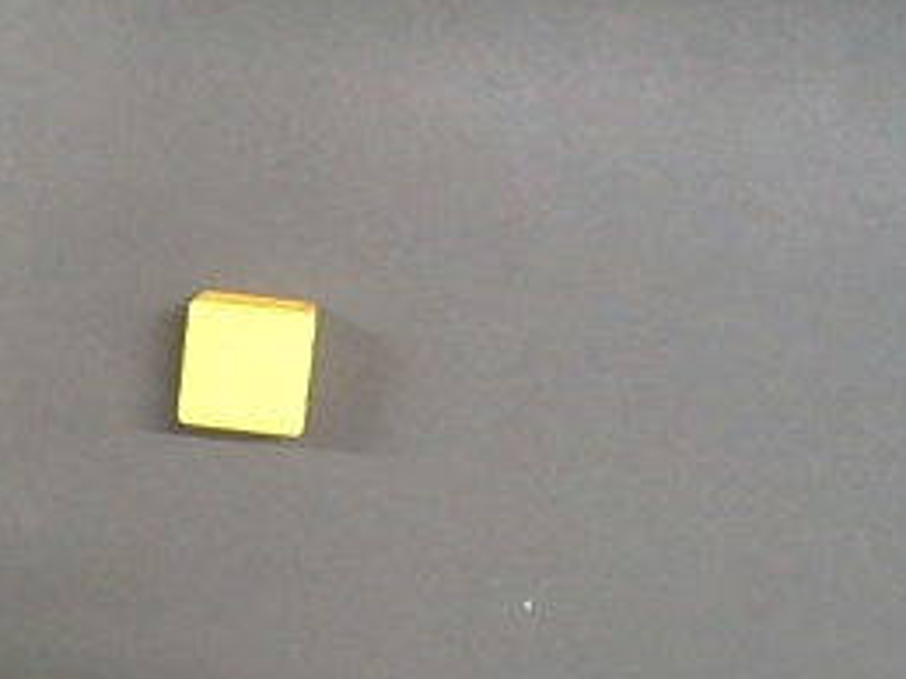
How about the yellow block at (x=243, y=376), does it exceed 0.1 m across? no
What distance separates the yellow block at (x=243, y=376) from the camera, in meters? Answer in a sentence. Along the camera's viewing axis, the yellow block at (x=243, y=376) is 0.536 m out.
